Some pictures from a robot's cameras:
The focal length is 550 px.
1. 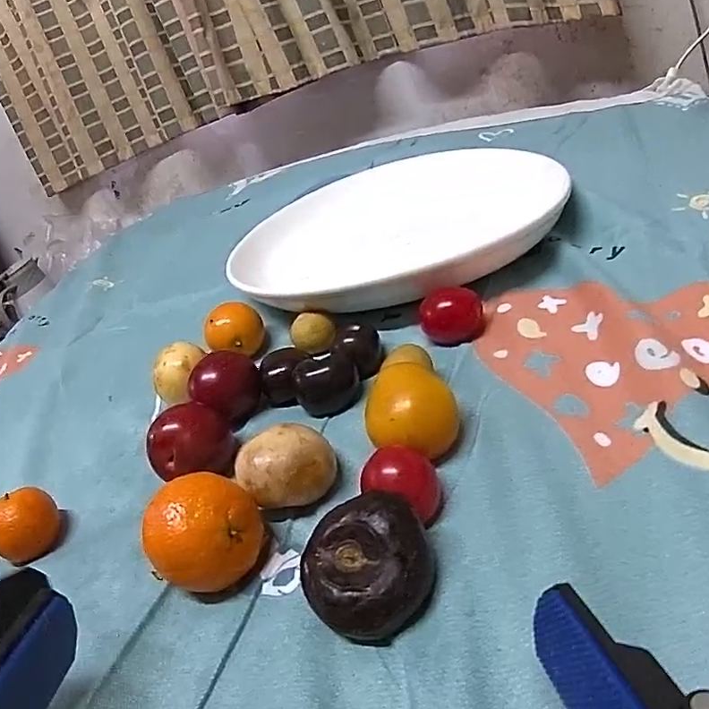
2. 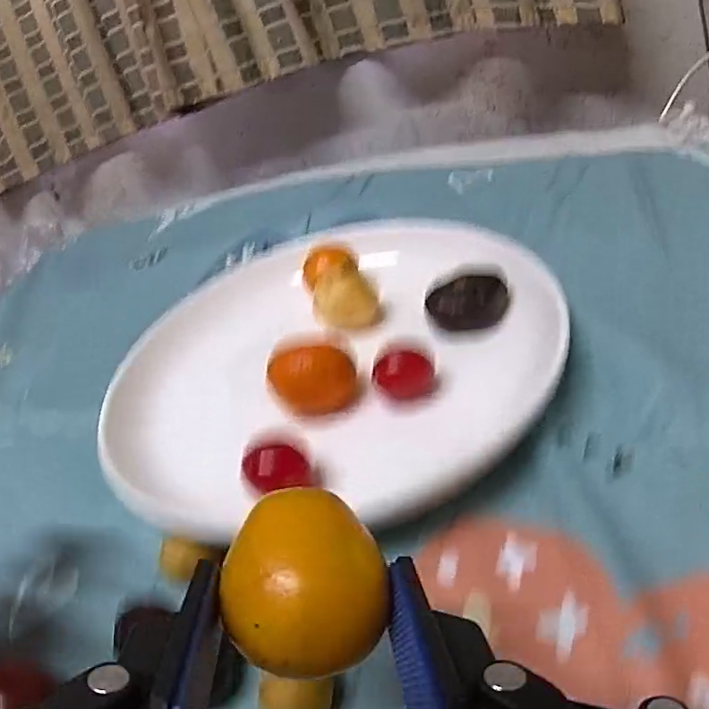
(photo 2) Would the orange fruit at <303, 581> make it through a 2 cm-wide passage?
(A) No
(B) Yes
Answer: (A)
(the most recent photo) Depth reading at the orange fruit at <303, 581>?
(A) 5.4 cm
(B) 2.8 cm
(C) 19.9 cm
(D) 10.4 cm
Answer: (D)
